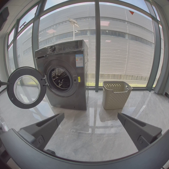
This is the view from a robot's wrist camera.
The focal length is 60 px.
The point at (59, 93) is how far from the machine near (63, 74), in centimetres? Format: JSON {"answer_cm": 23.8}
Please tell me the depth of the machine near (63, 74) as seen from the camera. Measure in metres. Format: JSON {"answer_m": 0.678}
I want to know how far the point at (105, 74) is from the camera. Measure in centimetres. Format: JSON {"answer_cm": 111.1}
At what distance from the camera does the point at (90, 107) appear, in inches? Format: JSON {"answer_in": 31.9}
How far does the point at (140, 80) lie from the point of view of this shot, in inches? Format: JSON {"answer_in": 40.1}
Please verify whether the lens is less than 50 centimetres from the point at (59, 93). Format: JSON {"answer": false}
